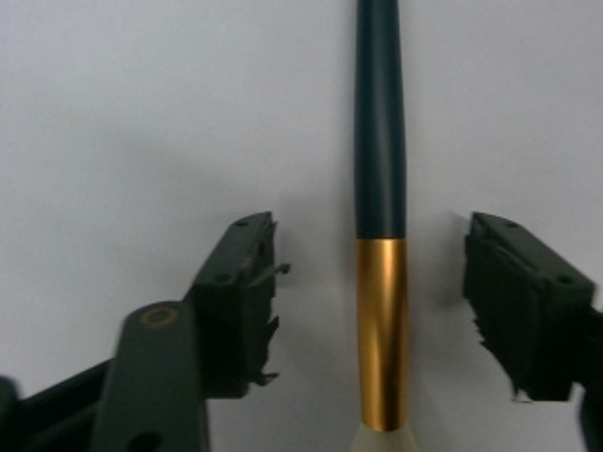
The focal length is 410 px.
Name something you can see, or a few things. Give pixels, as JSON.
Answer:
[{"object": "gold metal band", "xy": [383, 326]}]

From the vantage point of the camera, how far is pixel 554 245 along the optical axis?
0.103 metres

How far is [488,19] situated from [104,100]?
0.103m

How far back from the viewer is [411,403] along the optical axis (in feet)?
0.364

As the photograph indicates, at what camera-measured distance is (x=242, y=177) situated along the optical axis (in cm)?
11.1

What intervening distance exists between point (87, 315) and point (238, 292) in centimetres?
7.4

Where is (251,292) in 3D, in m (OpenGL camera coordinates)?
(-0.009, -0.012, -0.072)

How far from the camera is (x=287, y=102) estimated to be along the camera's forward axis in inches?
4.26

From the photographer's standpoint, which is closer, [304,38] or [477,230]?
[477,230]

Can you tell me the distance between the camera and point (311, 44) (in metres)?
0.106

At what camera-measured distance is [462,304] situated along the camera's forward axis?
0.352 ft

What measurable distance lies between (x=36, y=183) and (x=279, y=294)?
74 millimetres

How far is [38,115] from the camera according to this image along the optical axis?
0.116 metres

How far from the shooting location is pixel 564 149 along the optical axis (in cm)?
10.1

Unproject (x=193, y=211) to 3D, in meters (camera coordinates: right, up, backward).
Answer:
(-0.029, 0.004, -0.114)

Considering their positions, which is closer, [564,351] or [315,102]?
[564,351]

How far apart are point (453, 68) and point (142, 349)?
0.095 metres
